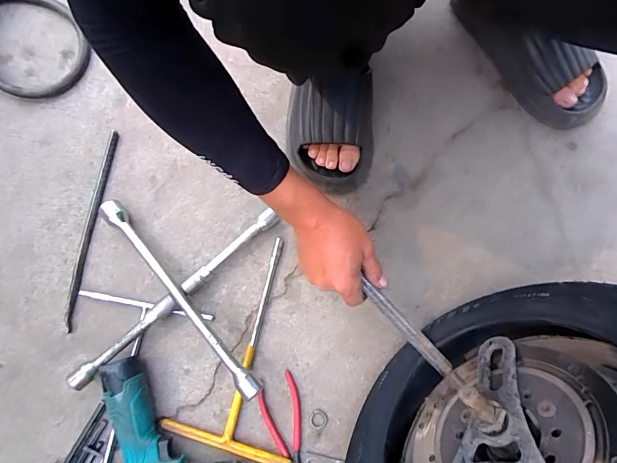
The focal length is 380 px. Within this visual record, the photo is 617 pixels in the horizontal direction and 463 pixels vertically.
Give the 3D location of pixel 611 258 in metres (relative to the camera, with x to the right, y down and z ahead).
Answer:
(0.425, 0.038, 0.537)

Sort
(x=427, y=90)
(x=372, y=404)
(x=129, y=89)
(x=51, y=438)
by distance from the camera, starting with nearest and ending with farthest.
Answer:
(x=129, y=89) < (x=372, y=404) < (x=51, y=438) < (x=427, y=90)

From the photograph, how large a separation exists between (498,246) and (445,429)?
0.287 meters

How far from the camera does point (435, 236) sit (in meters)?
0.548

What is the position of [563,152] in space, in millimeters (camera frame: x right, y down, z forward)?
(378, -117, 568)

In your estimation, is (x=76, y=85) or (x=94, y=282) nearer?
(x=94, y=282)

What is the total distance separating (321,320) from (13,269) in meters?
0.453

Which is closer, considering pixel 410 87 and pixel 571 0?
pixel 571 0

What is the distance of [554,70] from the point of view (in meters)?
0.535

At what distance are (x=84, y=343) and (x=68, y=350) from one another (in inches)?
0.94

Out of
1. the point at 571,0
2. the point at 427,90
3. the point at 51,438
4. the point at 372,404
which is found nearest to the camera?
the point at 571,0

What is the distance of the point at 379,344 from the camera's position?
524 millimetres

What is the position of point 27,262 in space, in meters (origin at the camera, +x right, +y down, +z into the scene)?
(-0.408, 0.046, 0.556)

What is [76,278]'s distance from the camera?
0.542 m

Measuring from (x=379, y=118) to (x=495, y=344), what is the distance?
364 mm

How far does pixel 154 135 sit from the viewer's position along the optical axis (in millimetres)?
597

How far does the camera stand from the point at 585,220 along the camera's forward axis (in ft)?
1.789

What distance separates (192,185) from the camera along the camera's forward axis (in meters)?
0.584

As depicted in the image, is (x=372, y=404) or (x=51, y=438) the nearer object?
(x=372, y=404)

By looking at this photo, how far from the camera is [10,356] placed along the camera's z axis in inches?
20.79

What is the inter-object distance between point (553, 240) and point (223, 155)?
0.473m

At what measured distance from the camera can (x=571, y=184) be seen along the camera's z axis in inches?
21.86

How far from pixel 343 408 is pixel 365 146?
36.1 cm
